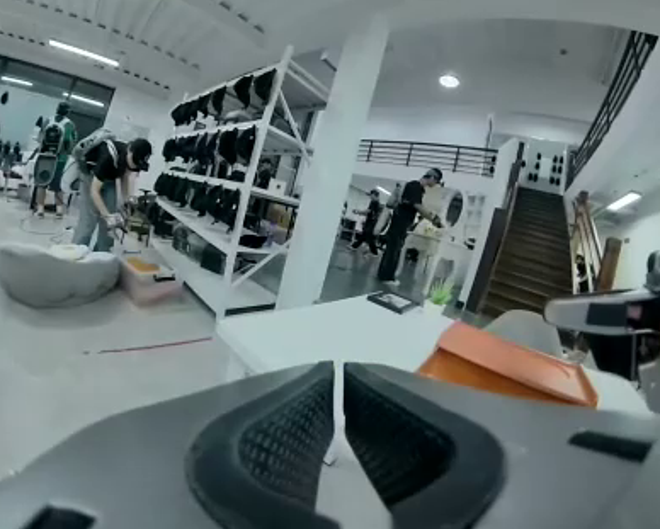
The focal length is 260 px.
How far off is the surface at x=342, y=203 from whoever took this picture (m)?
1.93
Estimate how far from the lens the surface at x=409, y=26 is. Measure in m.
1.52
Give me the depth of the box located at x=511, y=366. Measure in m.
0.33
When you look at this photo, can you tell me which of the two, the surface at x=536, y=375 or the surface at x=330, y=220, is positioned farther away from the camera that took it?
surface at x=330, y=220
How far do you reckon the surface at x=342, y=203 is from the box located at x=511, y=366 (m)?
1.74
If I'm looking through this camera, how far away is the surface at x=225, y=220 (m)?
1.58
